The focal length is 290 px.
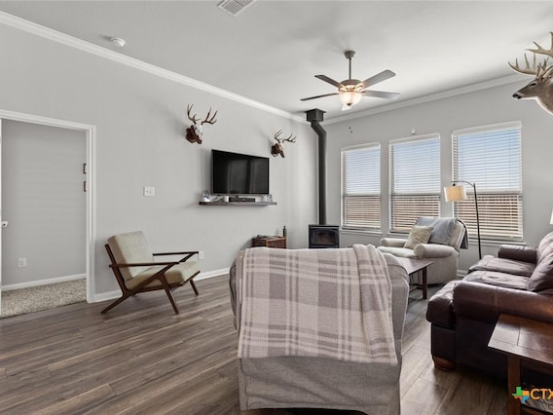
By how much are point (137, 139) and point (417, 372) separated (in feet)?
13.2

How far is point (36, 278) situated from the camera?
451 centimetres

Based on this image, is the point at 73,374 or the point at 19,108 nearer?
the point at 73,374

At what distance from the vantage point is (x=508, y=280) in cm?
267

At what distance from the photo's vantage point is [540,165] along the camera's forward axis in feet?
13.2

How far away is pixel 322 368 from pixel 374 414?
344 mm

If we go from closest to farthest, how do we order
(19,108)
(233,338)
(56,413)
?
(56,413), (233,338), (19,108)

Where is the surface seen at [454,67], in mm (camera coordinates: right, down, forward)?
(2476, -1944, 4019)

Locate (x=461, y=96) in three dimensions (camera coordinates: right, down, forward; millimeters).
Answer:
(3056, -1818, 4749)

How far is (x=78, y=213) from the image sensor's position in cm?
494

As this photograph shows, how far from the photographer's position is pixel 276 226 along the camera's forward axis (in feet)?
19.3

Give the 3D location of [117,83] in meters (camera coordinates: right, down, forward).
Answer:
(-2.02, -1.58, 3.80)

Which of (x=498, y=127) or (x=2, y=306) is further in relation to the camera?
(x=498, y=127)

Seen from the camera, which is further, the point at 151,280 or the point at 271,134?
the point at 271,134

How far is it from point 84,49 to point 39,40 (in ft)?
1.34

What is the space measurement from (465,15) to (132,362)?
435cm

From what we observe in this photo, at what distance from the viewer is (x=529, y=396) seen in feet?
4.63

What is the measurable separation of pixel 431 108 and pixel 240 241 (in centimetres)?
410

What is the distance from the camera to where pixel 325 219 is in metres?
6.20

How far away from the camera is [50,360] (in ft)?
7.57

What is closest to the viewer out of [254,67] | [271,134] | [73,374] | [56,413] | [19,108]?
[56,413]

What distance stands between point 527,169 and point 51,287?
7113 millimetres

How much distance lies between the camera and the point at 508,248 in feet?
11.9
